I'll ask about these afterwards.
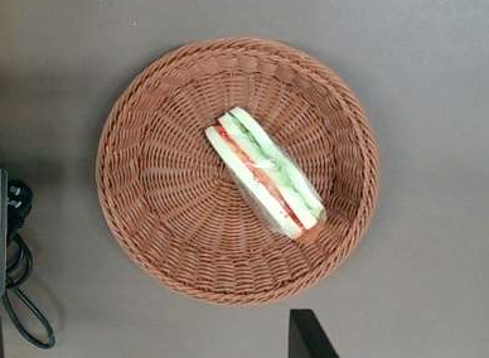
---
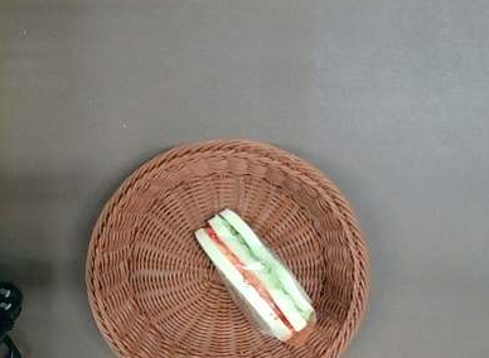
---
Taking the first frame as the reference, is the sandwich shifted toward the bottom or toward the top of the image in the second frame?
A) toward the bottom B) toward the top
A
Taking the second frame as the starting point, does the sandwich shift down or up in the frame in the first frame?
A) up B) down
A
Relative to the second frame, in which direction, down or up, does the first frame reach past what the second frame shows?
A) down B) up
A
